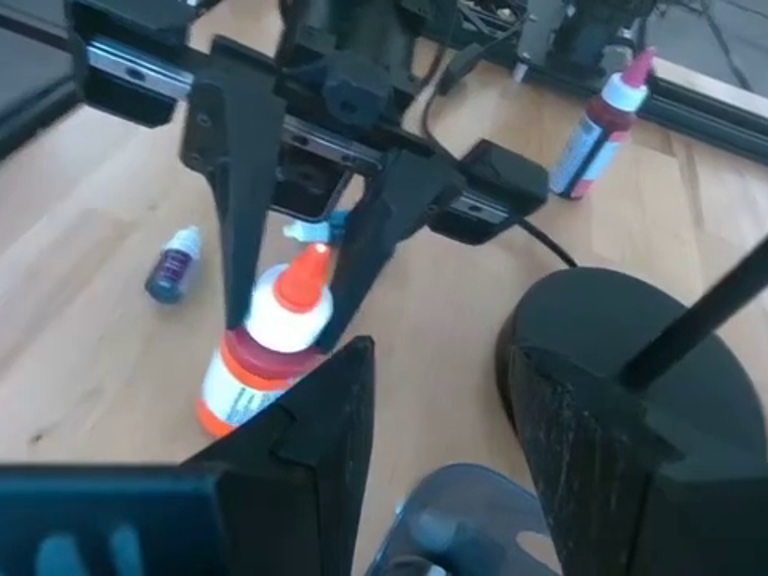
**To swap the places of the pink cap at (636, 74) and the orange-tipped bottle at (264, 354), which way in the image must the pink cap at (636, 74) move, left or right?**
left

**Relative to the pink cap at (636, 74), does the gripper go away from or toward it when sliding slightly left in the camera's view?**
away from

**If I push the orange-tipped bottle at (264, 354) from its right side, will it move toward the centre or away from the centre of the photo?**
away from the centre

